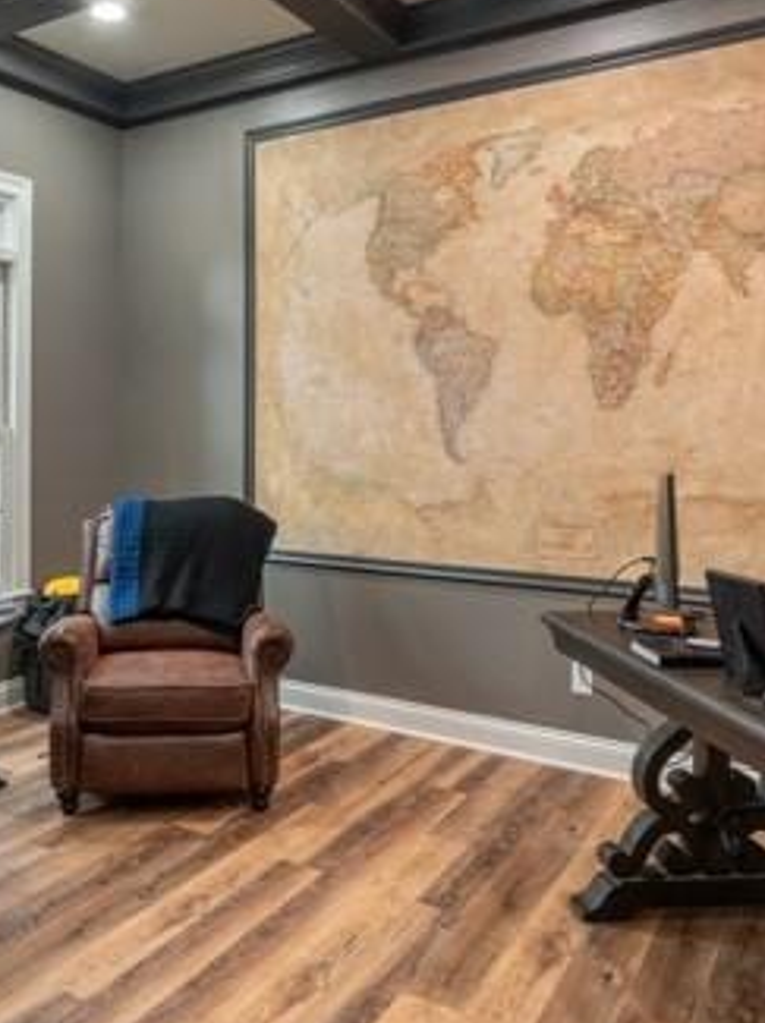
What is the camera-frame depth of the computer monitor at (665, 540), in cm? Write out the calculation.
Edge pixels: (667, 471), (666, 609)
True size across the view ≈ 36.9 cm
Apparent size = √((667 − 666)² + (609 − 471)²) = 138 px
Focal length ≈ 930 px
Depth = focal length × true size ÷ apparent size = 930 × 36.9 ÷ 138 = 248.7 cm
